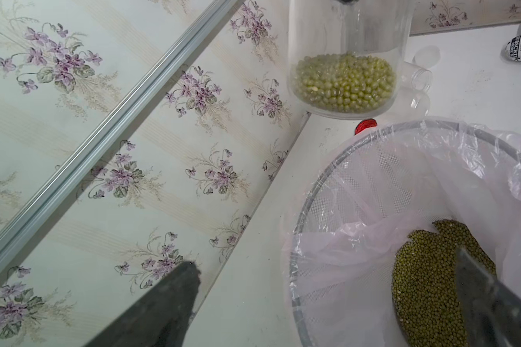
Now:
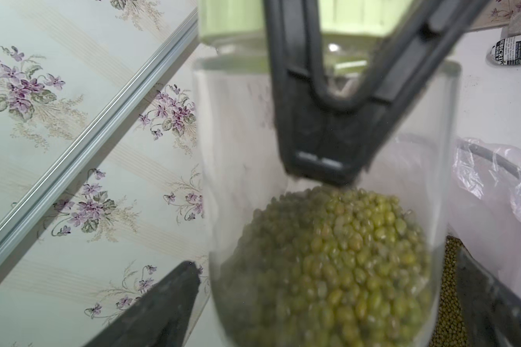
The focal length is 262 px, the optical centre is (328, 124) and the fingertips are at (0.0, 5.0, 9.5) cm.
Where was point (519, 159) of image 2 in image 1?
[519, 143]
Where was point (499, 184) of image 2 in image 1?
[499, 165]
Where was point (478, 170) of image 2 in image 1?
[481, 153]
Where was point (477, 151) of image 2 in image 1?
[481, 136]
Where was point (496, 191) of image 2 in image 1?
[496, 171]
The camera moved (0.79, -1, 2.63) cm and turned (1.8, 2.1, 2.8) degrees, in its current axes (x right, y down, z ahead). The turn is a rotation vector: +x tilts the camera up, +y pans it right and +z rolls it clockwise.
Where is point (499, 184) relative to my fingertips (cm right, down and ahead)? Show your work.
In image 1: (499, 165)
Lens distortion: small, but non-square pixels can throw off triangulation
Estimated depth ≈ 20.1 cm
Right of the camera ≈ 13.2 cm
Down from the camera ≈ 4.3 cm
Offset = (right, down, depth) - fingertips = (13.2, 4.3, 20.1) - (0.0, 5.0, 9.5) = (13.2, -0.7, 10.6) cm
Between the fingers? no
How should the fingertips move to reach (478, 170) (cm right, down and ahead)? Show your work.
In image 1: (481, 153)
Lens distortion: small
With the camera's turn undone = (481, 153) rotated by (-1.8, -2.1, -2.8) degrees = (470, 154)
Disparity in y = 154 - 170 = -16 px
Pixels from centre = 154 - 124 = 30 px
Depth = (focal length · move down - pixels from centre · move ahead) / disparity = (262 · (-1) - 30 · 2.63) / (-16) = (-262 - 78.9) / (-16) = -340.9 / (-16) = 21.3 cm
Right of the camera ≈ 12.2 cm
Down from the camera ≈ 3.5 cm
Offset = (right, down, depth) - fingertips = (12.2, 3.5, 21.3) - (0.0, 5.0, 9.5) = (12.2, -1.5, 11.8) cm
Between the fingers? no
